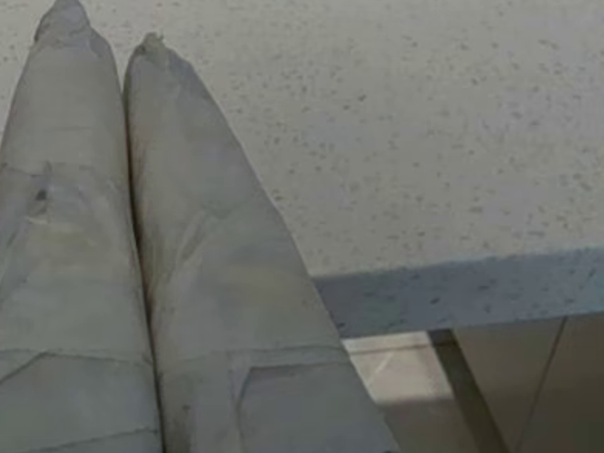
camera depth of the point at [513, 306] ... 435 mm
the point at [481, 344] or the point at [436, 25] farther away ... the point at [481, 344]
nearest to cam (the point at [576, 255]|the point at [496, 28]) ... the point at [576, 255]
estimated depth of the point at [584, 149] ... 458 mm
camera range to the point at [516, 36] ... 512 mm
measured distance the point at [436, 25] to the point at [576, 255] ... 145 mm
Euclidean distance the point at [513, 306] to the point at [516, 36] ... 145 mm
